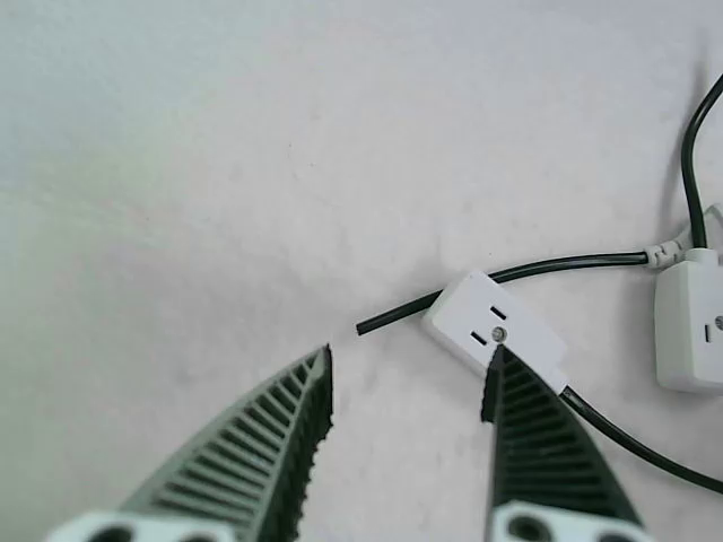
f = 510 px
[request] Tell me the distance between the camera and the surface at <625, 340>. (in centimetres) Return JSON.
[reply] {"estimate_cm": 19.1}
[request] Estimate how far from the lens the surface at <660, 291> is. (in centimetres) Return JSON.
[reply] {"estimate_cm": 19.0}
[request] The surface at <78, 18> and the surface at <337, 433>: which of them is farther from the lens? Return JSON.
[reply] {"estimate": "surface at <78, 18>"}
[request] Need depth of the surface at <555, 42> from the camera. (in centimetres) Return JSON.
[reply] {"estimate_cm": 21.2}
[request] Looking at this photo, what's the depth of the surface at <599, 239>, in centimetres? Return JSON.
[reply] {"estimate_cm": 19.8}
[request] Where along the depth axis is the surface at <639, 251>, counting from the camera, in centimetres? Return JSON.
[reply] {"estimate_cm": 19.7}
